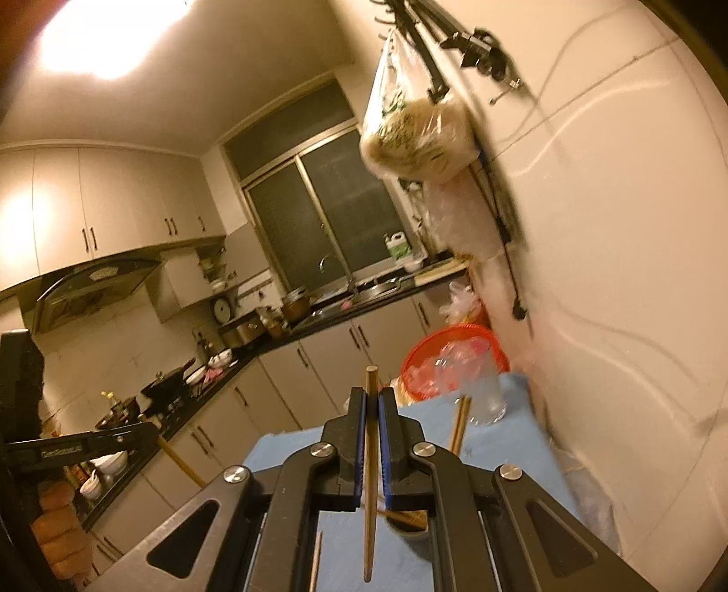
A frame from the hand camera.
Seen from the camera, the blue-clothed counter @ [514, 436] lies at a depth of 402 millimetres.
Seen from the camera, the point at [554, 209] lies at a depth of 304 millimetres.
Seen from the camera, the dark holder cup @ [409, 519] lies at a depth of 273 millimetres.
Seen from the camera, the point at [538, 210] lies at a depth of 353 millimetres.
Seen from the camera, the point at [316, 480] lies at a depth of 69 millimetres.
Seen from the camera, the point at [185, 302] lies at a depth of 1571 millimetres.
